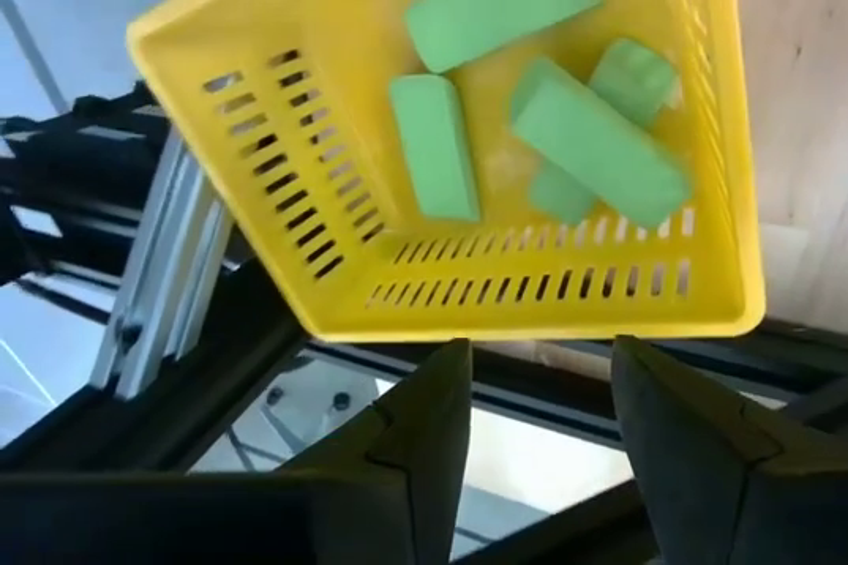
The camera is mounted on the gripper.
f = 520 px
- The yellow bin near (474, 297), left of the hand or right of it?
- Pretty sure it's left.
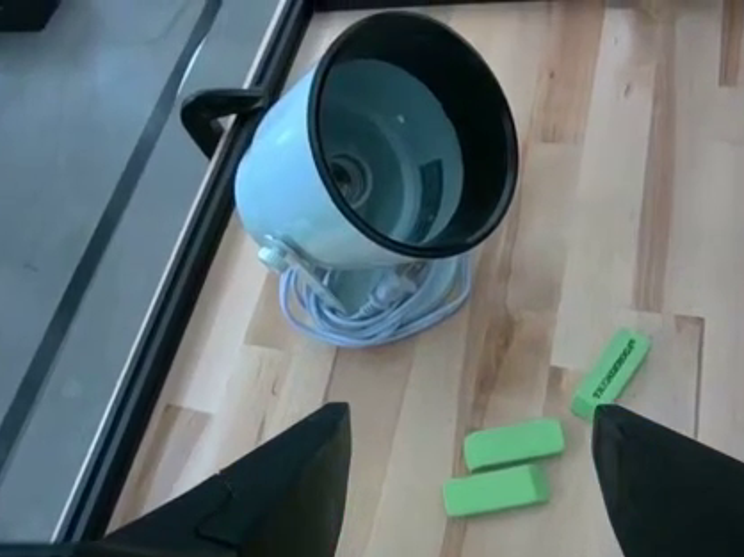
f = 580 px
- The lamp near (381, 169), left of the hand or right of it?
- Pretty sure it's left.
